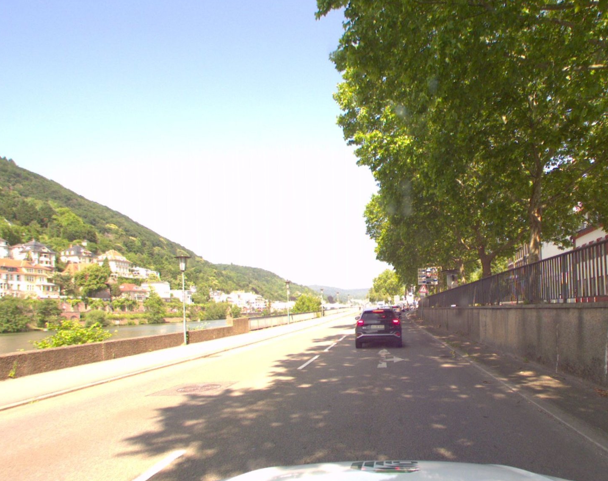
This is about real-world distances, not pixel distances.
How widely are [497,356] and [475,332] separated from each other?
4.86 m

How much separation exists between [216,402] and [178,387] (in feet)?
8.08

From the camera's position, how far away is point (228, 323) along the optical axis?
88.2 feet

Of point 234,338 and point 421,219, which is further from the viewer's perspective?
point 421,219

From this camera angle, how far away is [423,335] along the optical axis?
1967cm

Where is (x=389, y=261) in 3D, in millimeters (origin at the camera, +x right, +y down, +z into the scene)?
(9912, 2271, 46195)

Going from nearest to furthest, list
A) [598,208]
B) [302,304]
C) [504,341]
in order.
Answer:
[504,341] < [598,208] < [302,304]

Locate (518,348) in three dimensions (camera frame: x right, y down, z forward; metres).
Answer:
(5.58, 2.71, 9.62)

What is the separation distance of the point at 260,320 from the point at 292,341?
12.9 meters

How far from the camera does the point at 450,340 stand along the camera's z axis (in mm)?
15577

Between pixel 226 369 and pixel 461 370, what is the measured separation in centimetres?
612

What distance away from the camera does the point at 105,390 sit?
9.38m

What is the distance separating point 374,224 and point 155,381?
35.1 metres

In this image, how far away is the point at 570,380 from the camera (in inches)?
249

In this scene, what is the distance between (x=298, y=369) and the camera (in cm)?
997

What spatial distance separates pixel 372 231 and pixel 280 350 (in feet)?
92.2

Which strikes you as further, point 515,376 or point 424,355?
point 424,355

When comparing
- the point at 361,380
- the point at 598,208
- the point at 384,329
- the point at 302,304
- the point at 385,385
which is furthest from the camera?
the point at 302,304

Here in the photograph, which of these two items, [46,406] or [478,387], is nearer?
[478,387]

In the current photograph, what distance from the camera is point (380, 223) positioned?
40201 millimetres

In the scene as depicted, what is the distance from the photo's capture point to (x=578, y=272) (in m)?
6.86

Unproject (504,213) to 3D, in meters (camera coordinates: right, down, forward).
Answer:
(9.11, -1.32, 17.68)

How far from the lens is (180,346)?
19.8 metres
